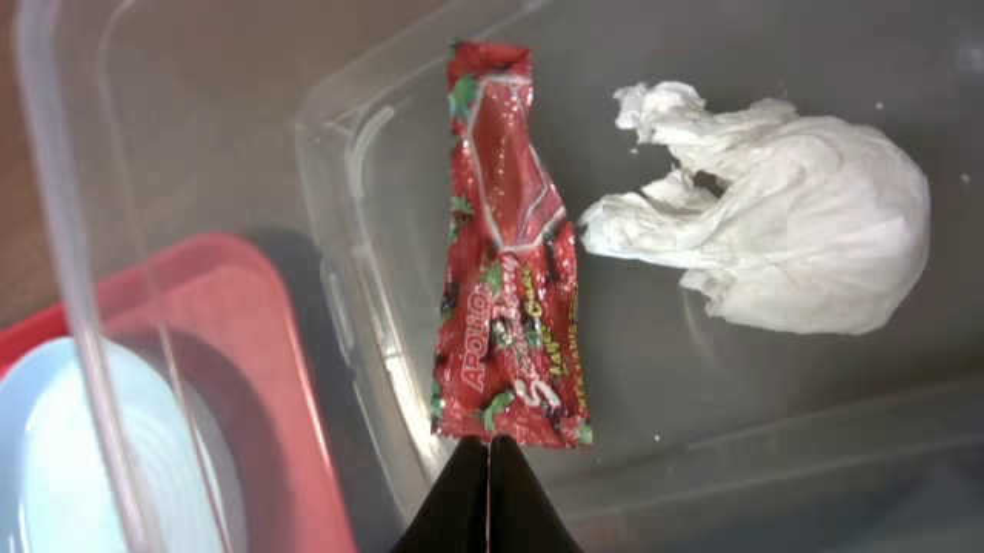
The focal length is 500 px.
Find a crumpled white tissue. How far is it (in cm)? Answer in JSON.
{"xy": [784, 215], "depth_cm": 12.6}
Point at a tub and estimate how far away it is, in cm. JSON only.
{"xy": [861, 446], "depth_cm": 14.5}
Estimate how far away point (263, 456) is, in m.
0.218
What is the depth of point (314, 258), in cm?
21.3
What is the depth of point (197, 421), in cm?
22.0
